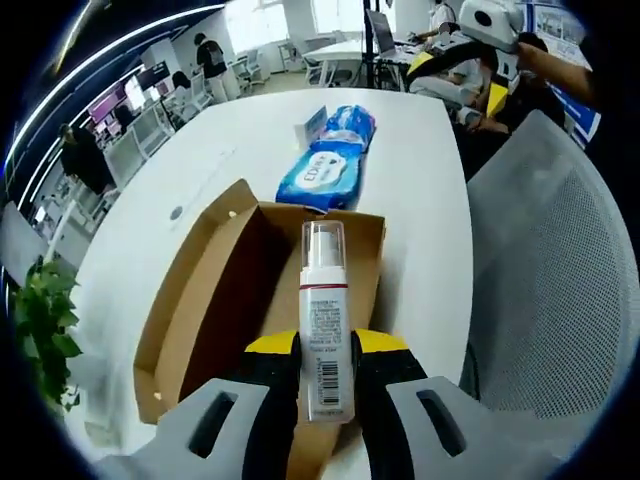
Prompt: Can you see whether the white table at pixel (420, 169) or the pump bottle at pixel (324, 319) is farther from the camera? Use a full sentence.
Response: Of the pair the white table at pixel (420, 169) and the pump bottle at pixel (324, 319), the one farther out is the white table.

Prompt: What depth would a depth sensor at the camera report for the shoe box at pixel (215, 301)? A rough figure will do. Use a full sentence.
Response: The depth of the shoe box at pixel (215, 301) is 19 cm.

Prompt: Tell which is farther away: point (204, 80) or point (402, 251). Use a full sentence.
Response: Between point (402, 251) and point (204, 80), the one that lies farther from the camera is point (204, 80).

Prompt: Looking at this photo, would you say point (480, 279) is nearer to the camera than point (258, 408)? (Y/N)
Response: N

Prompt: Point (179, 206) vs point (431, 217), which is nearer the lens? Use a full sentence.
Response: In the depth comparison of point (179, 206) and point (431, 217), the closer one is point (431, 217).

